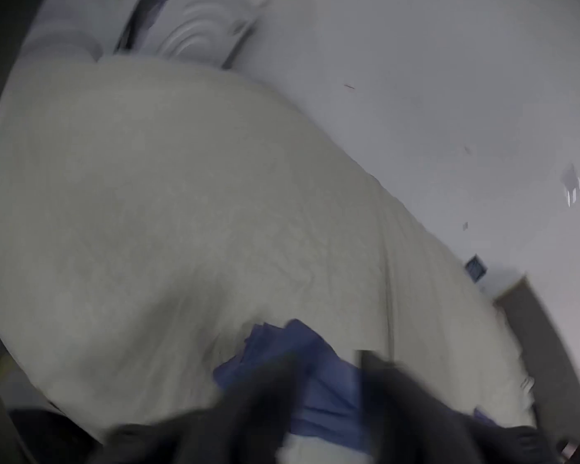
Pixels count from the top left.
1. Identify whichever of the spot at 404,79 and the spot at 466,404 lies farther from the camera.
The spot at 404,79
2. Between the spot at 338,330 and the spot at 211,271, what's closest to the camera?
The spot at 211,271
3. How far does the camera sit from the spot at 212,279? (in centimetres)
Approximately 20.6 centimeters
